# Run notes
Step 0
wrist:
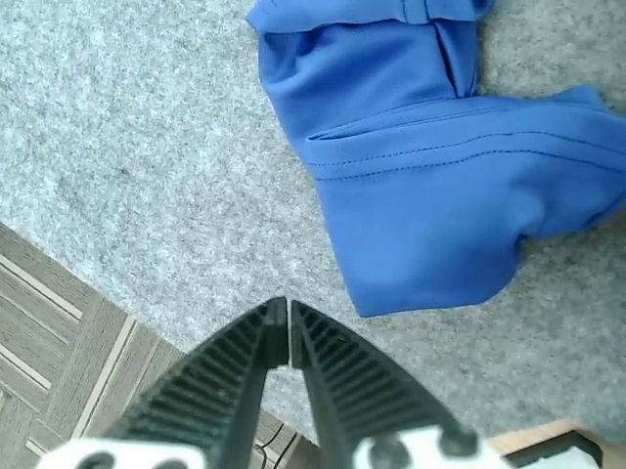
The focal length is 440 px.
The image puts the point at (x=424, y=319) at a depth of 0.228m.
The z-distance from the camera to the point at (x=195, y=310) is 0.265m.
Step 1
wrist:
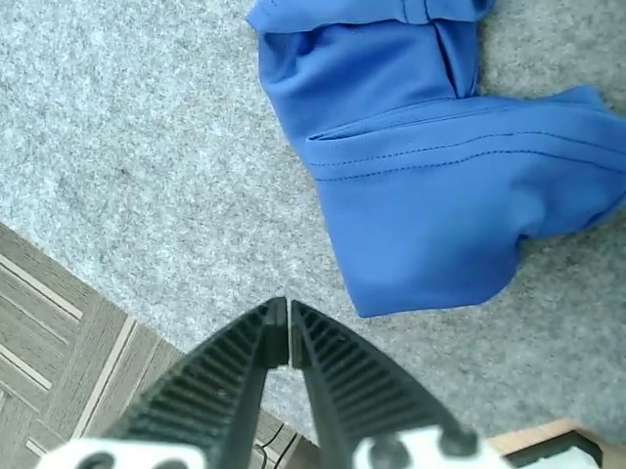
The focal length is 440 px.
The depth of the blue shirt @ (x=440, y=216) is 0.175m.
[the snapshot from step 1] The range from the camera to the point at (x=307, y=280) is 0.243m.
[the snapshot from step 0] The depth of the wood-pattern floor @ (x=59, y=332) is 1.143m.
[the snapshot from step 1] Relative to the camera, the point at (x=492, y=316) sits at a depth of 0.219m.
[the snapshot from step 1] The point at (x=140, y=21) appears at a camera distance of 0.253m.
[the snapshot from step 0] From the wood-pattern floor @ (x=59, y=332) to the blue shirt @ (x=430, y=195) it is 1.220m.
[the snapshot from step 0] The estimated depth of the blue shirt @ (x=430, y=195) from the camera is 0.178m.
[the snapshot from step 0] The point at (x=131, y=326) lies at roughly 1.090m from the camera.
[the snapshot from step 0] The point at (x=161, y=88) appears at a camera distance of 0.254m.
